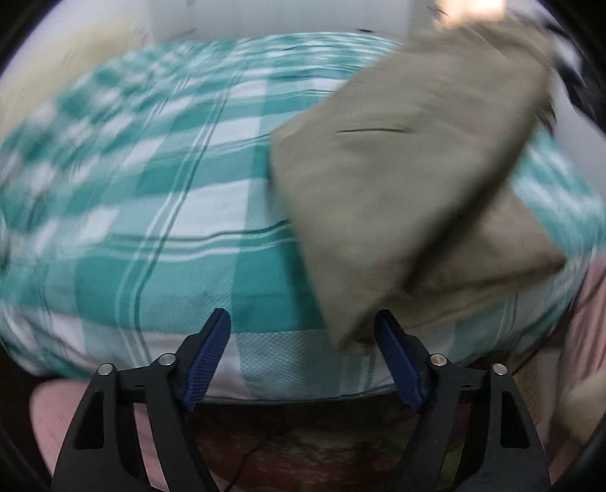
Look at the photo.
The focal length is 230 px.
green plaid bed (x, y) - (152, 212)
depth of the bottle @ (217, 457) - Not in the image.
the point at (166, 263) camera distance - 18 cm.
